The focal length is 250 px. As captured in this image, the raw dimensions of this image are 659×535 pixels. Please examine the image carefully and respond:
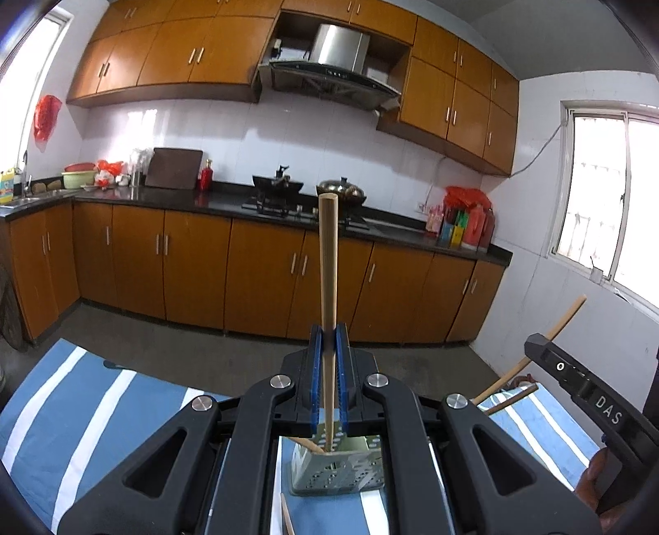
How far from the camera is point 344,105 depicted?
1573 mm

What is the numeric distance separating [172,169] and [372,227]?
142.8cm

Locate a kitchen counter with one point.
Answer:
[231,204]

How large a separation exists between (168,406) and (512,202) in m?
2.27

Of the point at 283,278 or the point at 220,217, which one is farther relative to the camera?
the point at 283,278

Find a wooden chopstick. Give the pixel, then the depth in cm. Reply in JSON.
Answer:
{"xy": [328, 264], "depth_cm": 9.8}

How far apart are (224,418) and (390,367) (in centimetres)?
158.9

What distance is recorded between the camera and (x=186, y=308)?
1.29 m

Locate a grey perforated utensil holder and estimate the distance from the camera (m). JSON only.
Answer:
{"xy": [338, 469], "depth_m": 0.196}

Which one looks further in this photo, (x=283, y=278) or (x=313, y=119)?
(x=313, y=119)

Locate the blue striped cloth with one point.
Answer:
[82,403]

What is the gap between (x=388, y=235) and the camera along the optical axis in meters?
1.45

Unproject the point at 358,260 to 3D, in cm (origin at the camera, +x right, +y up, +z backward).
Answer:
(16.2, 3.5, -137.7)

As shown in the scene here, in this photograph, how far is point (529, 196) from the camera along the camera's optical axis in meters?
1.43

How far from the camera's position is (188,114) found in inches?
54.15

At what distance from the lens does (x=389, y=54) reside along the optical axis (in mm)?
1335

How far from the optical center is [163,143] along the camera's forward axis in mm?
1404

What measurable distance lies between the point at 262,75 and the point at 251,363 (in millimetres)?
1688

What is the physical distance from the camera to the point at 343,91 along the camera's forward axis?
1.32 m

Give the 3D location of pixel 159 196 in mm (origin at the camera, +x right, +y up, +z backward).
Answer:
(-964, 401, -1180)

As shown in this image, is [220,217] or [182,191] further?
[182,191]
